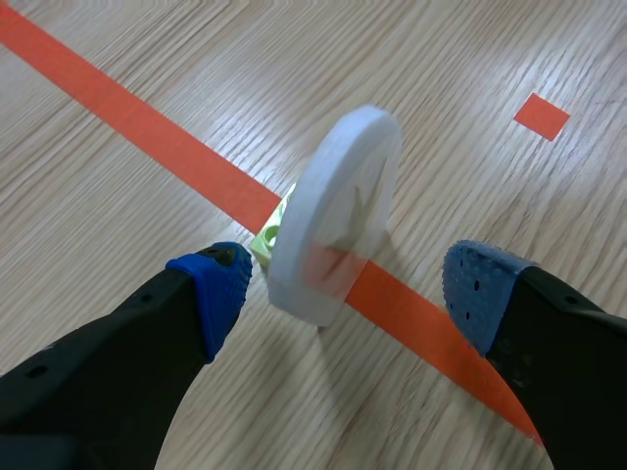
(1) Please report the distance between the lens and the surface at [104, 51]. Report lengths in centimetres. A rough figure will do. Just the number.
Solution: 20
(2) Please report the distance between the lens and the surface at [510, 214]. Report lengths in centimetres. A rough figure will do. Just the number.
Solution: 16
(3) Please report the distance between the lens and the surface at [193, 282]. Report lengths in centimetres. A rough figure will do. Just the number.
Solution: 10
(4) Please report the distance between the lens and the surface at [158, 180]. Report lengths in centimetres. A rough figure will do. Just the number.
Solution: 18
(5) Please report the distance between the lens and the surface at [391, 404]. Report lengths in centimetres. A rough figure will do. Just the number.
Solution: 14
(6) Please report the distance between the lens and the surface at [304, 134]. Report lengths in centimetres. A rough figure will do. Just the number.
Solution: 18
